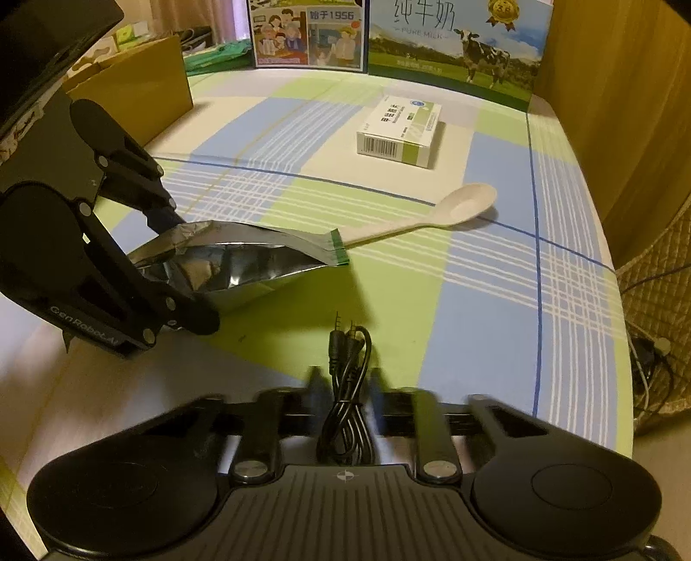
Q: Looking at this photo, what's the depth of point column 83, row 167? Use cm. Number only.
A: 10.4
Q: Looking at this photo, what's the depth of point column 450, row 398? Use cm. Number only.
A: 16.9
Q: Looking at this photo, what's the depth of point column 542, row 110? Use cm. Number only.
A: 42.1
